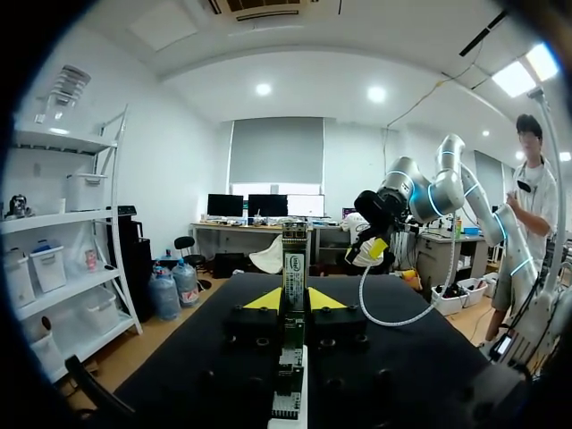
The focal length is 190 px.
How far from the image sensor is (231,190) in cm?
315.6

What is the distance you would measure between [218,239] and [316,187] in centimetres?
185.5

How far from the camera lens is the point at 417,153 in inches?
104.01

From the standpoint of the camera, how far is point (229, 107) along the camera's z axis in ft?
8.176

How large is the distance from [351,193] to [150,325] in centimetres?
316.9

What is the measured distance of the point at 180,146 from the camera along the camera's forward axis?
6.977 feet

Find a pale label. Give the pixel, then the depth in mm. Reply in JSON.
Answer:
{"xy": [295, 265], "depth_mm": 114}

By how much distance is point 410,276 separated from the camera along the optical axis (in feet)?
4.961

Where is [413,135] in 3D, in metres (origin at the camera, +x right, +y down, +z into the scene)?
(2.113, -1.477, 2.615)

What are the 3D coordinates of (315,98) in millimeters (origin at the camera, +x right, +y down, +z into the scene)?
(307, -1702, 2274)

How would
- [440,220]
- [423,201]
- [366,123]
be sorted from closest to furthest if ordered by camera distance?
[423,201]
[440,220]
[366,123]

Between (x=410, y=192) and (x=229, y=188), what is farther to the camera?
(x=229, y=188)

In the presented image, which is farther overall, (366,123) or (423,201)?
(366,123)

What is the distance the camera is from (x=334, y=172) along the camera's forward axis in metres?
2.958

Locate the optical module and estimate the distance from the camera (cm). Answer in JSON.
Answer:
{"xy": [295, 234], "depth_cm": 11.5}

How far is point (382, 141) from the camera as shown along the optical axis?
284.2cm

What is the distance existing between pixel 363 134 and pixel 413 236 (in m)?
1.910

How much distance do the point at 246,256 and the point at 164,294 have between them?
175.2 centimetres

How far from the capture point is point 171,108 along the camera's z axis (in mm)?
1754
